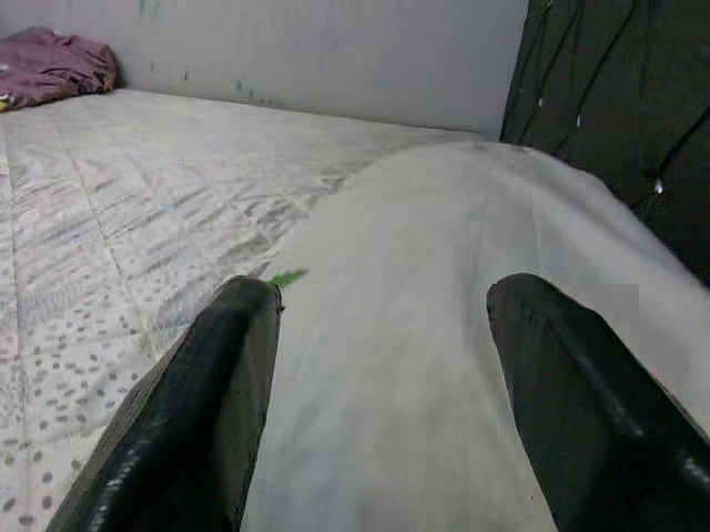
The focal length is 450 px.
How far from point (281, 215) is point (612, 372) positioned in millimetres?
648

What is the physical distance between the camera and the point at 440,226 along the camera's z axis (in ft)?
0.963

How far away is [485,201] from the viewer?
0.323 meters

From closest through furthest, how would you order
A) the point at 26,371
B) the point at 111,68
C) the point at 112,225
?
the point at 26,371 → the point at 112,225 → the point at 111,68

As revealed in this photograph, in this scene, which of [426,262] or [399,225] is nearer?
[426,262]

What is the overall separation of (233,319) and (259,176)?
2.605 feet

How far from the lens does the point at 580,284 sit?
231mm

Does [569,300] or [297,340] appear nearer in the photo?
[569,300]

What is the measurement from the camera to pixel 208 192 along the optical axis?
2.447 feet

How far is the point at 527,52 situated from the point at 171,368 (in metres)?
1.197

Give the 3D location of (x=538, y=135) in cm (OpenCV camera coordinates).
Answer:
(33.7, -23.2, 83.4)

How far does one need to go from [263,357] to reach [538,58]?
1038mm

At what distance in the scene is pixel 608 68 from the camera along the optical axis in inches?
21.77

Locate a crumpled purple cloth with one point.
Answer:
(50, 67)

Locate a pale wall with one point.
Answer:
(334, 57)

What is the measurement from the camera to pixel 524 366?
88 millimetres

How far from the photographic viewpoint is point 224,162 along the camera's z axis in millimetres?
887

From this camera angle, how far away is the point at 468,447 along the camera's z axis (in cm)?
16.9

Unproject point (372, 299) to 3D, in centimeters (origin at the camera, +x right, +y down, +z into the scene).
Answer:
(0.8, 2.0, 23.5)
